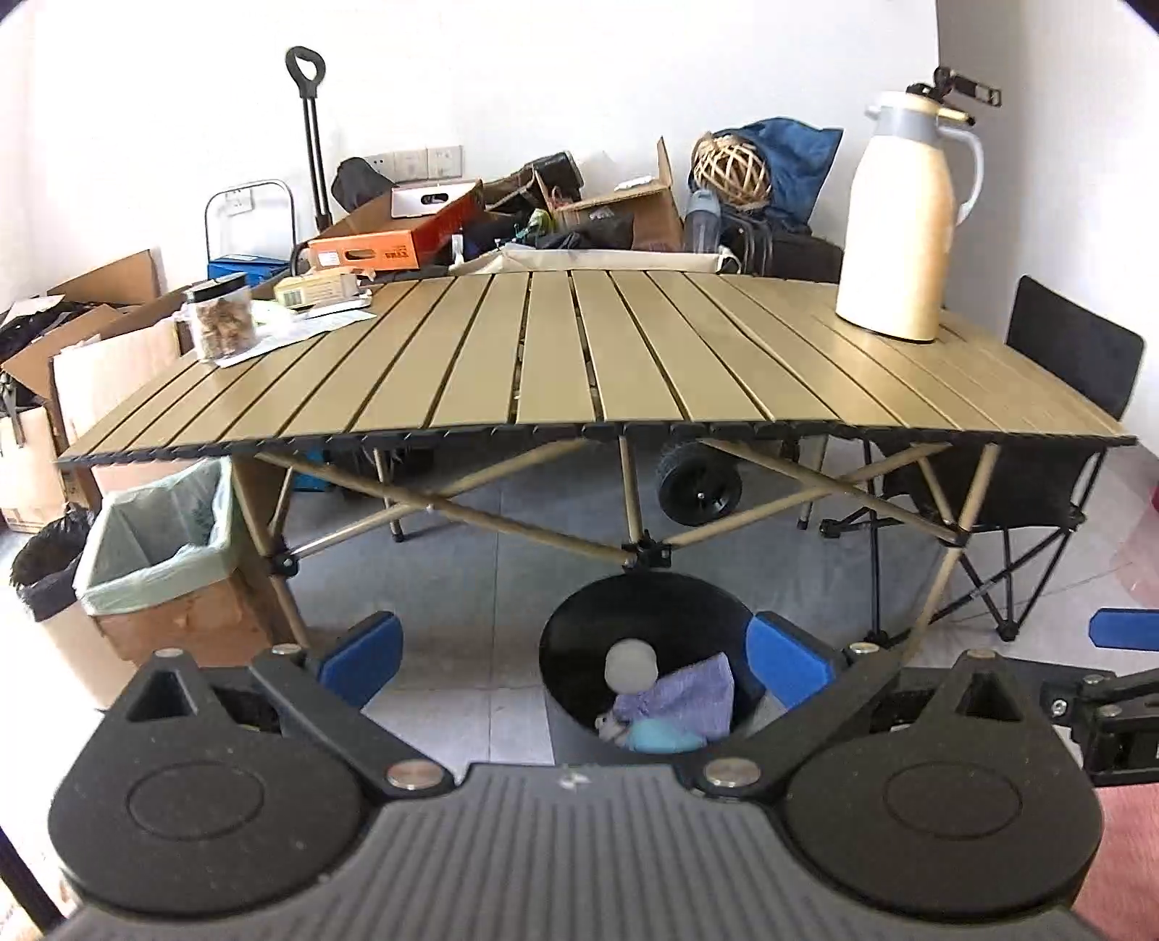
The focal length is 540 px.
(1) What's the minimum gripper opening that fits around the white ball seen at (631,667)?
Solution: The white ball seen at (631,667) is approximately 6.1 centimetres in width.
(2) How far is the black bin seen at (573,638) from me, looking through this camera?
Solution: The black bin seen at (573,638) sits 55.8 centimetres from the camera.
